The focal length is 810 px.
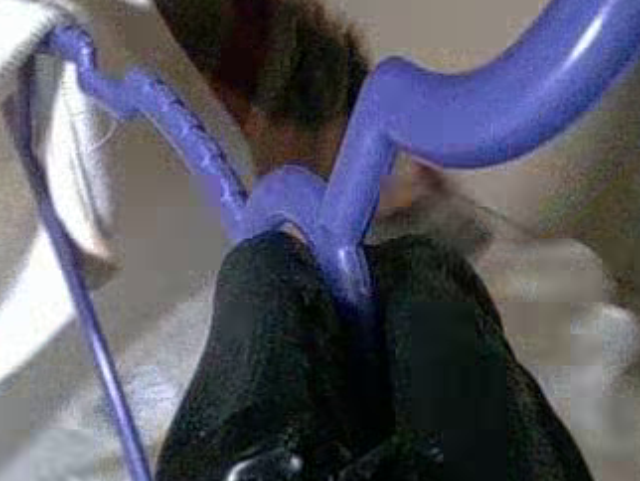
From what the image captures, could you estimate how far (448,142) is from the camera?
0.068 meters

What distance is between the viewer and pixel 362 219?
81 mm

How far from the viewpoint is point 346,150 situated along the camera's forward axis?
8.1cm

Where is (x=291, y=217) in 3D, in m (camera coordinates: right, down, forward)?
(-0.003, -0.003, 0.089)

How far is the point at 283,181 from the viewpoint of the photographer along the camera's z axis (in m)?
0.093

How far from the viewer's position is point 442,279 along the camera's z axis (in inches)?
3.13

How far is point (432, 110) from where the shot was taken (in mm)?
69

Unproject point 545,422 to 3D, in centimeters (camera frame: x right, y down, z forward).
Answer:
(1.9, 1.5, 6.9)

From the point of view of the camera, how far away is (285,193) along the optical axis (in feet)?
0.300

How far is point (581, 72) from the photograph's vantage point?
0.198ft

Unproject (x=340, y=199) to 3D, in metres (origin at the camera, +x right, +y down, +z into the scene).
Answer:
(0.002, -0.004, 0.081)

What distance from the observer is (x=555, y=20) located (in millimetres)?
61
